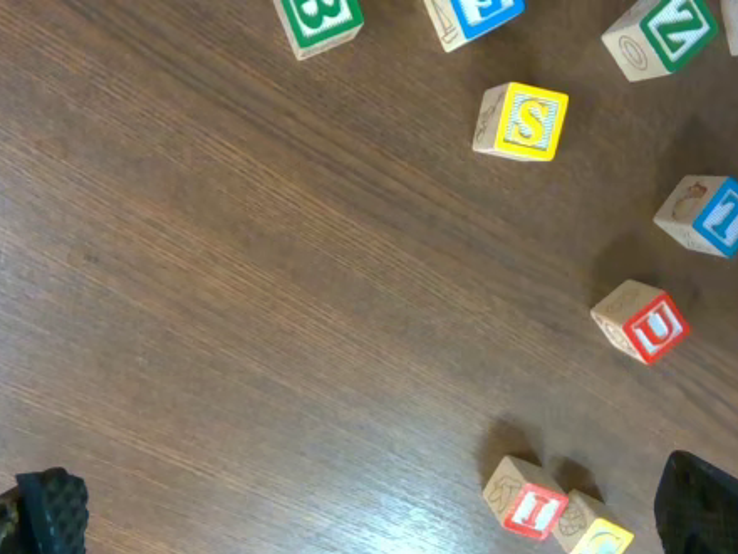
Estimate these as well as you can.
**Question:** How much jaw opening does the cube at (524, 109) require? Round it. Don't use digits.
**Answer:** Four centimetres

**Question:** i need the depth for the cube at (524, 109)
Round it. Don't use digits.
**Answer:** Twenty-five centimetres

